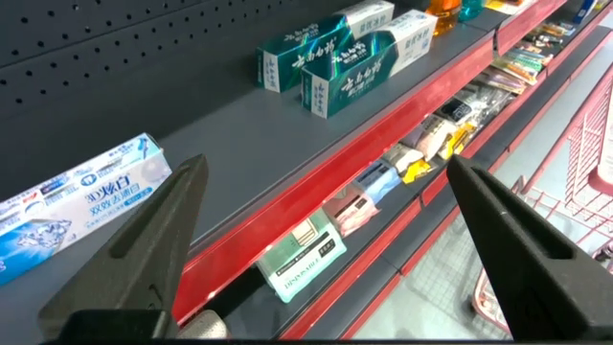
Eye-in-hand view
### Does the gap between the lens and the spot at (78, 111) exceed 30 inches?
no

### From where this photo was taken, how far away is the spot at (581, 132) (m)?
0.792 meters

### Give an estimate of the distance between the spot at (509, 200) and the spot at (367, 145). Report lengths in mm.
252 millimeters

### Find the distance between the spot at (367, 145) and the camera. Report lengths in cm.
34.5 centimeters

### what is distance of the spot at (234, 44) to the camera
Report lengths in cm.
49.7 centimeters

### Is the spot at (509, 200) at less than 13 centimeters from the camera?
yes

